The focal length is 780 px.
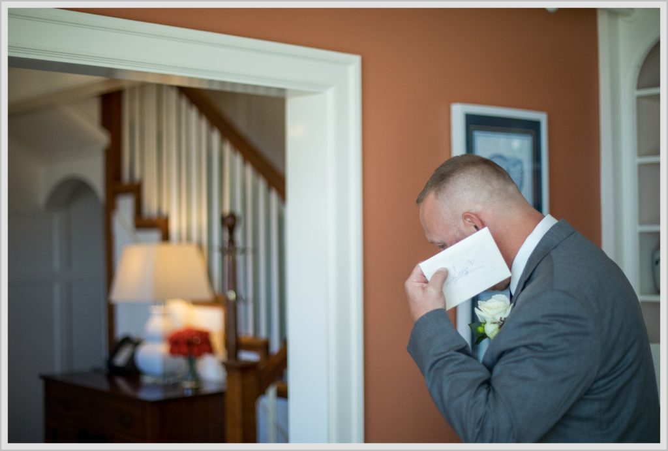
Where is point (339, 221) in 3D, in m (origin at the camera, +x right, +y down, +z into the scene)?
(0.02, -0.01, 2.78)

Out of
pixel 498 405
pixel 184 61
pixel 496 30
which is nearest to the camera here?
pixel 498 405

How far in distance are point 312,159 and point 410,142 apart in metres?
0.40

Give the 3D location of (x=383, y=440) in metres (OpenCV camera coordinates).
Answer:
(0.18, 0.80, 2.90)

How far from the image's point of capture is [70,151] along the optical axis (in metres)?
5.89

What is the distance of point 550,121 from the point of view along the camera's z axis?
338 cm

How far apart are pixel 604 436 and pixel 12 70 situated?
4551 millimetres

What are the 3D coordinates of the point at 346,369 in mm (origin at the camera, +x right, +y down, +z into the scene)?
(43, 517, 2799)

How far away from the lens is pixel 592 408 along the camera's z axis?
181 cm

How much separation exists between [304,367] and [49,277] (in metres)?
3.90

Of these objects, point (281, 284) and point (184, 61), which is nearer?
point (184, 61)

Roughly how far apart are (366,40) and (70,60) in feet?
3.62

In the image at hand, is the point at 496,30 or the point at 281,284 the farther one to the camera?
the point at 281,284

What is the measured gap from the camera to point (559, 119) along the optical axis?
3408mm

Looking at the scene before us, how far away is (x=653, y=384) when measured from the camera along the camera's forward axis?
6.34 feet

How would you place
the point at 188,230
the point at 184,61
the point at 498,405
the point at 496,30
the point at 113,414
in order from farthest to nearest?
the point at 188,230 → the point at 113,414 → the point at 496,30 → the point at 184,61 → the point at 498,405

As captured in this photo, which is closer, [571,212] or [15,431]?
[571,212]

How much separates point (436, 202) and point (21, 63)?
1277 mm

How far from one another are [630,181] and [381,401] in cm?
154

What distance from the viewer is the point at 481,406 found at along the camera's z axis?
5.56 feet

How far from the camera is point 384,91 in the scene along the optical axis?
2.92 meters

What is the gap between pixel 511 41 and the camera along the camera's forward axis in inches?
128

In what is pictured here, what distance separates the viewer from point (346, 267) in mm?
2799
